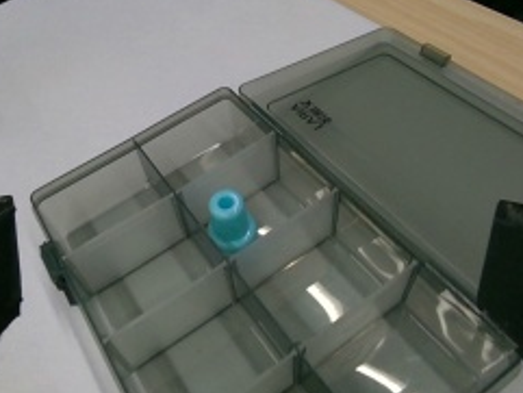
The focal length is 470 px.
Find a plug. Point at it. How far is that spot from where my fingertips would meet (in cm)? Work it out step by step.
Where the fingertips would meet: pixel (238, 203), depth: about 11.2 cm
Plug: pixel (228, 218), depth: about 22.8 cm
Ahead = object depth - fingertip depth = 22.8 - 11.2 = 11.6 cm
Right of the fingertips: about 0.5 cm
Down from the fingertips: about 1.4 cm
Straight-line distance = sqrt(ahead^2 + right^2 + down^2) = sqrt(11.6^2 + 0.5^2 + 1.4^2) = 11.7 cm
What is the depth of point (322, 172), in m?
0.236
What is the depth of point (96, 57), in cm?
39.2
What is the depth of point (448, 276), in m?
0.192
